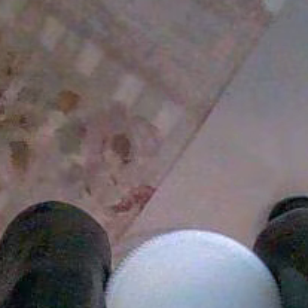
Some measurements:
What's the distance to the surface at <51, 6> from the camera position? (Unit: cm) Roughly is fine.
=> Maybe 68 cm.
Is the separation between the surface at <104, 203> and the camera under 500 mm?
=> No
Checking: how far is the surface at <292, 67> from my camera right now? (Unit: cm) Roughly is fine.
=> About 65 cm.
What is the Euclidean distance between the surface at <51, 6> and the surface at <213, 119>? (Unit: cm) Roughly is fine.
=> I'd say 22 cm.
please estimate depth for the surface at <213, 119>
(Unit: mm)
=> Approximately 659 mm.
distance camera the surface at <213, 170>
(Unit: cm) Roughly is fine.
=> The surface at <213, 170> sits about 66 cm away.
